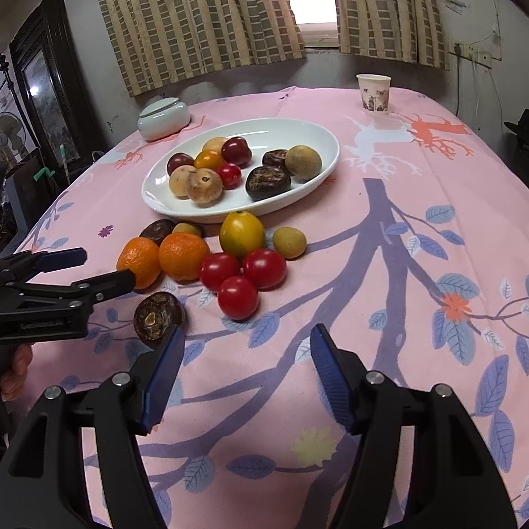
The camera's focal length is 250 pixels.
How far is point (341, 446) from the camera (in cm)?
10.6
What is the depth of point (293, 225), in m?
0.232
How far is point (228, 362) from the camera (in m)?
0.159
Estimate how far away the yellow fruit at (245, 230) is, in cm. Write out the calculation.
Real size ~ 3.8 cm
Opposite edges: (220, 245), (261, 222)
Size in pixels = sqrt((261 - 220)**2 + (245 - 222)**2) = 47 px
Distance = focal length * real size / size in pixels = 250 * 3.8 / 47 = 20.2 cm
